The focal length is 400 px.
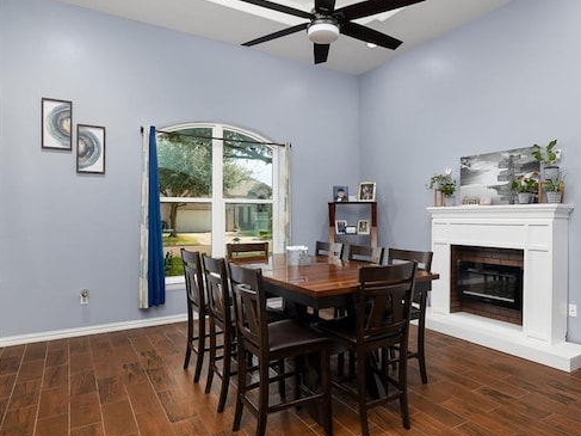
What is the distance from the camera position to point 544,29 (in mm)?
3579

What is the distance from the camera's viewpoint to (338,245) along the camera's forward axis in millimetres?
3804

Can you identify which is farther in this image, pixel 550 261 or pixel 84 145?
pixel 84 145

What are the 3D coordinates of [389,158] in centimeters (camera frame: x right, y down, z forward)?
(137, -82, 541)

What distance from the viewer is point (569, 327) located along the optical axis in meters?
3.37

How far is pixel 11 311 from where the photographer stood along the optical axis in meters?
3.93

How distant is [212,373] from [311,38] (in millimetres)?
2444

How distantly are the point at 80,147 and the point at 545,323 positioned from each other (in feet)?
15.4

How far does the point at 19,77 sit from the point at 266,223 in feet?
9.87

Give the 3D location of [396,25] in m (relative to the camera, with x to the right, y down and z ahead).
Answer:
(1.19, -2.13, 4.37)

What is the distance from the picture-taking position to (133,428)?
2348 mm

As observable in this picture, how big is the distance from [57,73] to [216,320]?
10.0 feet

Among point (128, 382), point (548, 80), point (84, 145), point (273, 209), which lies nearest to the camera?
point (128, 382)

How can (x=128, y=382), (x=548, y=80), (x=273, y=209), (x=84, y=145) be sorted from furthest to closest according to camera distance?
(x=273, y=209), (x=84, y=145), (x=548, y=80), (x=128, y=382)

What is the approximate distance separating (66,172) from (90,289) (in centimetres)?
120

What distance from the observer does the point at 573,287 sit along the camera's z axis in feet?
11.0

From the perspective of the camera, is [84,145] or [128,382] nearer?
[128,382]

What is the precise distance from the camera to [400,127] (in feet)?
17.1

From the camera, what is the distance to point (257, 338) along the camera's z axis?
2118 millimetres

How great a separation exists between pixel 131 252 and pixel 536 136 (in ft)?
13.9

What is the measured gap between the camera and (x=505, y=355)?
3362 millimetres

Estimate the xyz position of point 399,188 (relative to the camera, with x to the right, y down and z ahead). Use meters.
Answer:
(1.45, -0.40, 5.25)

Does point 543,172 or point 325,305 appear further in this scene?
point 543,172
